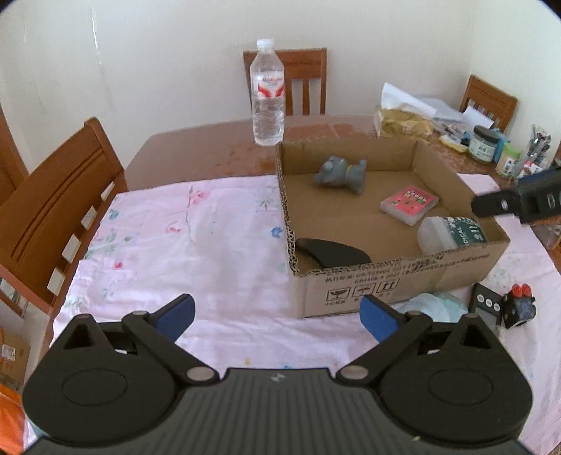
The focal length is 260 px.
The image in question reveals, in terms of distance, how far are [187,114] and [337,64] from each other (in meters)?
0.792

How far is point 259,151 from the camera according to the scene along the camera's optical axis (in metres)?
0.500

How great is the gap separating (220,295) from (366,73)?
4.317 feet

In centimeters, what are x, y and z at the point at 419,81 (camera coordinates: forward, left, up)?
(110.4, -79.1, 85.6)

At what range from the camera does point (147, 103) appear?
3.576 feet

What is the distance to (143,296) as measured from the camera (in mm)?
268

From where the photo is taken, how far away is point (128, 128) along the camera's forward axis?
1163 mm

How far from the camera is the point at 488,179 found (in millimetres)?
415

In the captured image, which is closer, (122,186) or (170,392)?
(170,392)

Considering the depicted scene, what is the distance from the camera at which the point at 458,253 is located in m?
0.198

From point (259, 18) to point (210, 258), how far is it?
115.1cm

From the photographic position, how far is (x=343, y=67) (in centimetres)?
106.9

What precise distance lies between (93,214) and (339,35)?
123.7cm

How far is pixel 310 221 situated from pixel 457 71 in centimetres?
155.8

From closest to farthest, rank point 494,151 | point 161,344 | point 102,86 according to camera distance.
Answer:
point 161,344 < point 494,151 < point 102,86

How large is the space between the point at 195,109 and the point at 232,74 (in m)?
0.262

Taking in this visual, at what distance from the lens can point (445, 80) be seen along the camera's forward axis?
1.084 m

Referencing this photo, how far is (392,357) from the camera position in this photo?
0.063 metres

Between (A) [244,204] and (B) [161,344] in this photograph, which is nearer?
(B) [161,344]

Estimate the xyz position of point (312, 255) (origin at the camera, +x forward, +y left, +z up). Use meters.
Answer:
(0.278, -0.037, -0.021)

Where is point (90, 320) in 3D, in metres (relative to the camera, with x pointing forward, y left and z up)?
(0.077, 0.072, -0.033)

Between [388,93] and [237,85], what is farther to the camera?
[237,85]

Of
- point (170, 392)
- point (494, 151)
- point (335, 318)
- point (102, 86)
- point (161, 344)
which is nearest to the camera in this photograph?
point (170, 392)
